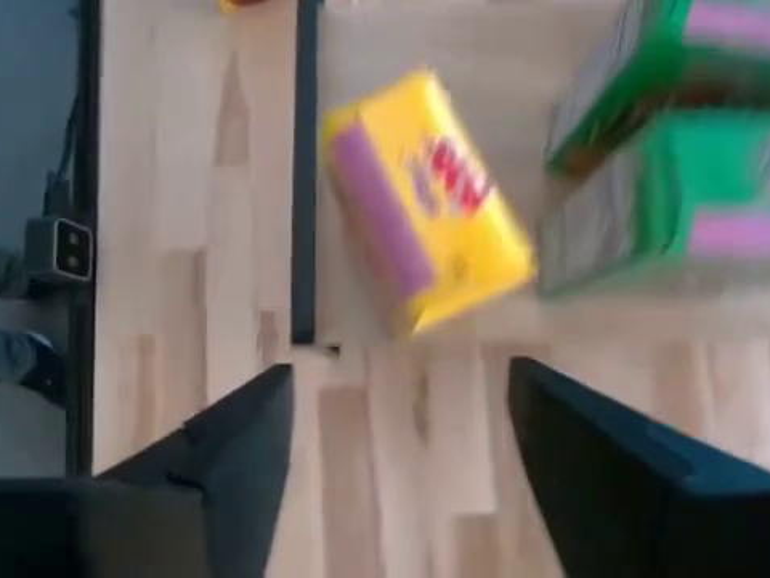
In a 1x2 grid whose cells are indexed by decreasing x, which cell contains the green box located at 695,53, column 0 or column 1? column 0
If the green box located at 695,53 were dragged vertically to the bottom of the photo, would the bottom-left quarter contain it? no
